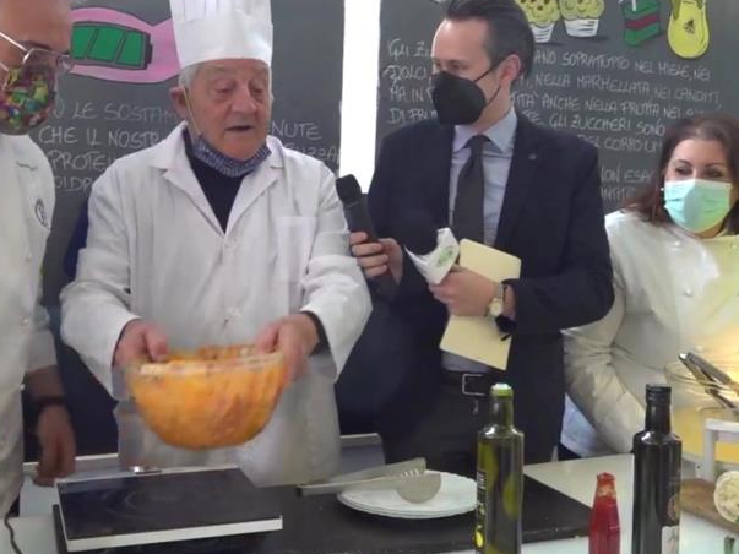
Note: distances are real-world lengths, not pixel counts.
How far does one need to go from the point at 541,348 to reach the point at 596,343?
0.73ft

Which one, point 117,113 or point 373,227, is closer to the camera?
point 373,227

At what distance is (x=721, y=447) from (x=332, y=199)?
35.8 inches

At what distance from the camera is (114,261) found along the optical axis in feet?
5.83

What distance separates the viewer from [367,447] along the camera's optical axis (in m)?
2.68

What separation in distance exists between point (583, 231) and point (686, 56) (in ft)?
4.90

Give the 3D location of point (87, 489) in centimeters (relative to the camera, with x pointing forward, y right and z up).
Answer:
(135, -42, -32)

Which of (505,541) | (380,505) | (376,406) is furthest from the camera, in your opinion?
(376,406)

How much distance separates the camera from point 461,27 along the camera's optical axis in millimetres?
2009

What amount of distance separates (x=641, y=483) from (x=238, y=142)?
1078 millimetres

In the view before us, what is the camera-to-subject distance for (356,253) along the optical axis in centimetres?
174

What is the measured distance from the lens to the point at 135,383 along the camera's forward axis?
4.43 ft

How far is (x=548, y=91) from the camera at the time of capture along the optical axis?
9.76 ft

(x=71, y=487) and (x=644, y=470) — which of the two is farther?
(x=71, y=487)

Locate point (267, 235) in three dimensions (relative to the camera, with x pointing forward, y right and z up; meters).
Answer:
(1.89, -0.21, 0.09)

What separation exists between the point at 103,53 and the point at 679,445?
1811 millimetres

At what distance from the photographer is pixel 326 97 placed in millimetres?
2594

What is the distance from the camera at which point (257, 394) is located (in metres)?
1.36

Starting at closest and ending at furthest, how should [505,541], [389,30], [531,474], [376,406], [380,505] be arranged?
[505,541]
[380,505]
[531,474]
[376,406]
[389,30]

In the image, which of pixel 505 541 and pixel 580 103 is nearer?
pixel 505 541

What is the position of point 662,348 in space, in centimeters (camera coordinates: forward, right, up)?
(218, 69, -17)

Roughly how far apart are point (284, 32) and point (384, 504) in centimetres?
155

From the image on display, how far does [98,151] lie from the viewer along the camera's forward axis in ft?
7.74
